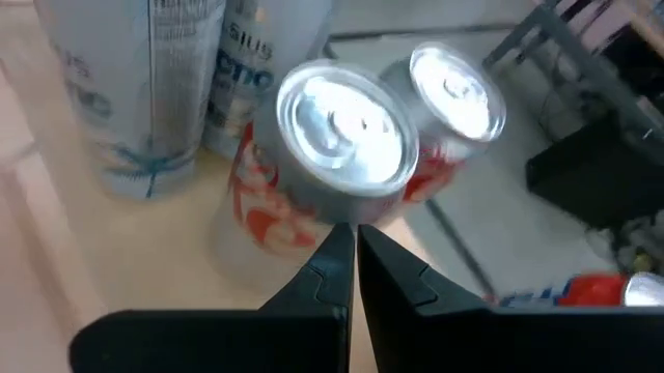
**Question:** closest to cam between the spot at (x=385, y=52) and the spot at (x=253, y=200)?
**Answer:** Of the spot at (x=385, y=52) and the spot at (x=253, y=200), the lower depth value goes to the spot at (x=253, y=200).

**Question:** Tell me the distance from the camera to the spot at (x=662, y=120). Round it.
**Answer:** The spot at (x=662, y=120) is at a depth of 199 cm.

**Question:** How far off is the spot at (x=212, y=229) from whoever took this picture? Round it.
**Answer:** The depth at the spot at (x=212, y=229) is 20 cm.

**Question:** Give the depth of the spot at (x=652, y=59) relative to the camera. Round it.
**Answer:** The depth of the spot at (x=652, y=59) is 215 cm.

